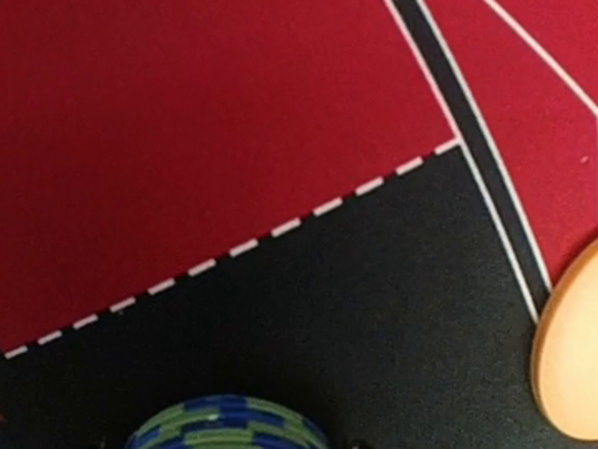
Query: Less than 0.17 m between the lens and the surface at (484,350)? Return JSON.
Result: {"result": true}
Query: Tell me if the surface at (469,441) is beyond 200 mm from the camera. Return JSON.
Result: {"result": false}
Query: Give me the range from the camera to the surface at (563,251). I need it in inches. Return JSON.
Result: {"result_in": 4.0}
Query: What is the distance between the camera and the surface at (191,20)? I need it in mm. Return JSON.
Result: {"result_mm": 82}
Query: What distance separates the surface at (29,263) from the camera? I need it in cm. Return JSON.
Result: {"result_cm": 8.7}
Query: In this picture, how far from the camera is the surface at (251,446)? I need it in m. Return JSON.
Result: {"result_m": 0.078}
